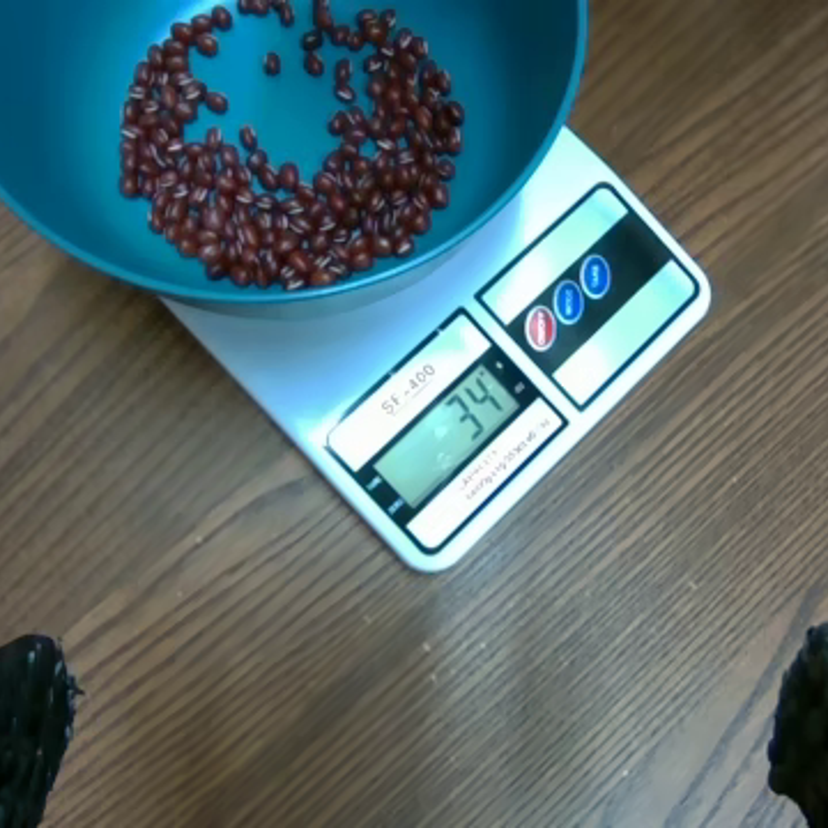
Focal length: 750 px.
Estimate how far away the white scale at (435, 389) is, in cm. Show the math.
Physical size ≈ 15.1 cm
Edge pixels: (298, 445), (603, 164)
Size in pixels = sqrt((603 - 298)^2 + (445 - 164)^2) = 415 px
Depth = focal length * physical size / size in pixels = 750 * 15.1 / 415 = 27.3 cm
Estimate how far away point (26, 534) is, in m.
0.256
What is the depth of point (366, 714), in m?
0.253
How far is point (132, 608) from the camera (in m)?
0.254
